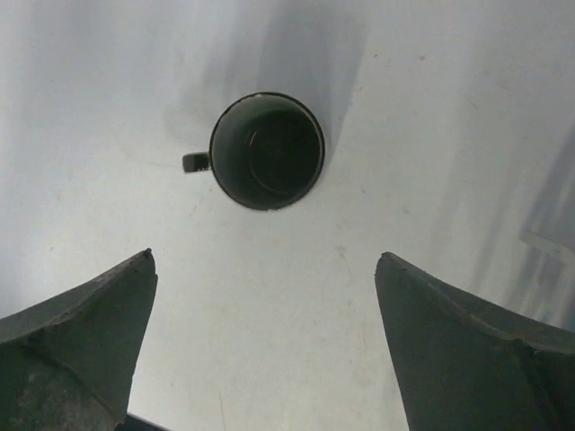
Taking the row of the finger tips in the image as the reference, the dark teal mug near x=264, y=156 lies above it.
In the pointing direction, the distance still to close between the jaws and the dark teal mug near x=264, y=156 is 20 cm.
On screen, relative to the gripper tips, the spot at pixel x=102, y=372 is lower.
